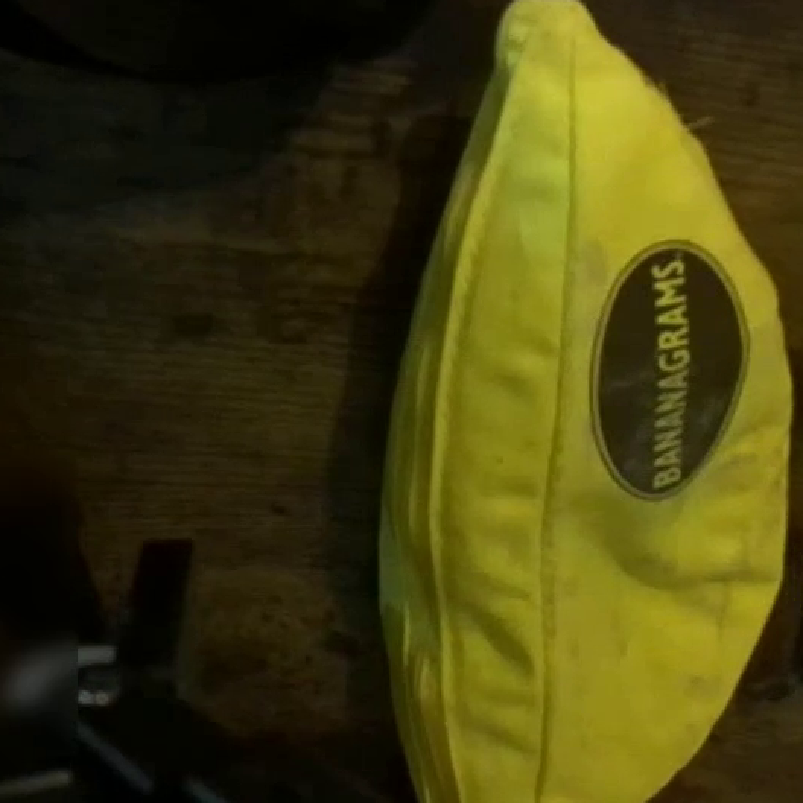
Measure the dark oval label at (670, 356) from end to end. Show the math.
Physical size ≈ 5.2 cm
Endpoints: (653, 497), (685, 242)
Size in the image = √((685 - 653)² + (497 - 242)²) = 257 px
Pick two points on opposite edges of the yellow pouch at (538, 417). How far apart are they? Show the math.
Physical size ≈ 8.5 cm
Endpoints: (395, 406), (786, 436)
Size in the image = √((786 - 395)² + (436 - 406)²) = 392 px
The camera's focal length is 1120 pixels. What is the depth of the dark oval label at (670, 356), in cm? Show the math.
Distance = focal length × physical size / size in the image = 1120 × 5.2 / 257 = 22.7 cm
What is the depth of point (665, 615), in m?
0.249
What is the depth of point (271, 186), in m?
0.254
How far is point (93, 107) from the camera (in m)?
0.247
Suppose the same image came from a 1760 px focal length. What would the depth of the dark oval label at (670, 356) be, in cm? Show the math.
Distance = focal length × physical size / size in the image = 1760 × 5.2 / 257 = 35.6 cm
